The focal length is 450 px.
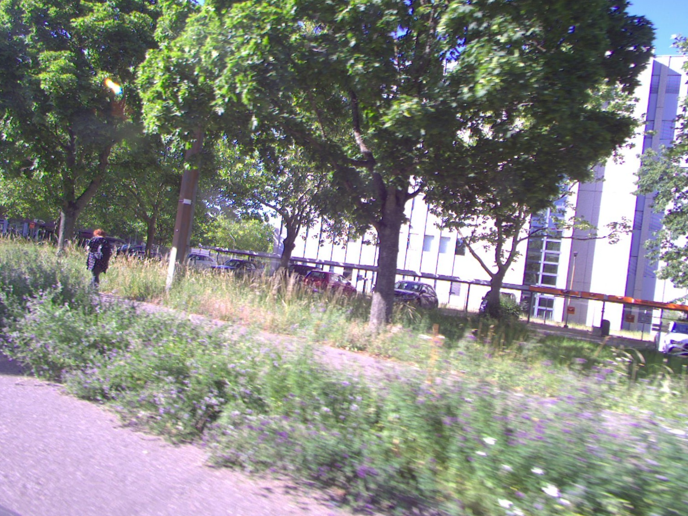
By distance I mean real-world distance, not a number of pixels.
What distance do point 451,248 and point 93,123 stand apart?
43871mm

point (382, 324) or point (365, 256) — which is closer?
point (382, 324)

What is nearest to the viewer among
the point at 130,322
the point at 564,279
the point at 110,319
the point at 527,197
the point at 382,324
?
the point at 110,319

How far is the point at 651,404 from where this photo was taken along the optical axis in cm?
624

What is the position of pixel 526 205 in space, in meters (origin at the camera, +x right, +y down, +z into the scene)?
(3.56, -0.98, 8.94)

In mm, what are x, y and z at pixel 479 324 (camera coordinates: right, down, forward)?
(5327, 2545, 17872)

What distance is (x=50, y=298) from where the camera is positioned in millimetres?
5291

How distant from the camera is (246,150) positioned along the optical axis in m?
9.08

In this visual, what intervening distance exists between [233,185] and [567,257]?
1375 inches

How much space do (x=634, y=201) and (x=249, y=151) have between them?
153ft

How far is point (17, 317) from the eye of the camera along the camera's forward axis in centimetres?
516

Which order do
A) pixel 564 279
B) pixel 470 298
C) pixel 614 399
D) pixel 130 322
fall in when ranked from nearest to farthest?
pixel 130 322 → pixel 614 399 → pixel 564 279 → pixel 470 298

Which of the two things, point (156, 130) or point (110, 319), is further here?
point (156, 130)

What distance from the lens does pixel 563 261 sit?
44.6 m

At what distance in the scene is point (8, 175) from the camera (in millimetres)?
14358

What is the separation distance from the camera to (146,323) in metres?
5.48

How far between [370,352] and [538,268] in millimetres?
47302

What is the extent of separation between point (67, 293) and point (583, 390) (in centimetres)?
759

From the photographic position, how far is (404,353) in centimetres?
771

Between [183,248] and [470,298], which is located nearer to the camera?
[183,248]

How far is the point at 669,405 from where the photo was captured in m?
6.26

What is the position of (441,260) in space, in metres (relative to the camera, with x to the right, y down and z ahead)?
(10.93, 0.27, 50.93)

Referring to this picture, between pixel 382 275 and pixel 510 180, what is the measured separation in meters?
3.02
